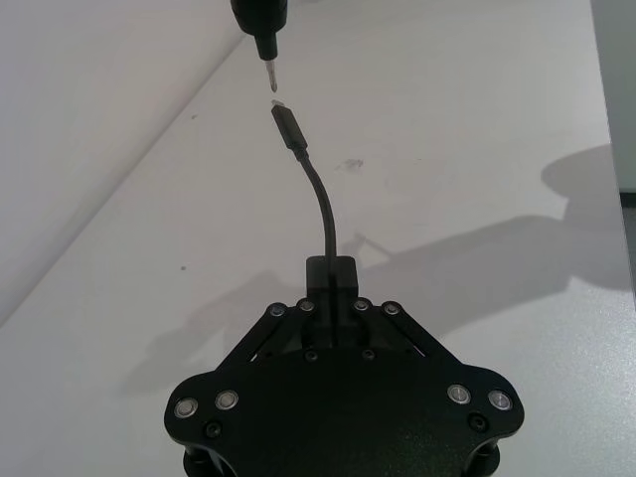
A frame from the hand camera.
Along the camera's viewing axis, the spot at (257, 377) is 10.9 centimeters out.
Between the spot at (329, 435) and the spot at (363, 444), the distance is 0.8 centimeters.
The depth at the spot at (329, 435) is 9.4 centimeters.
The spot at (363, 444) appears at a camera distance of 9.2 centimeters.
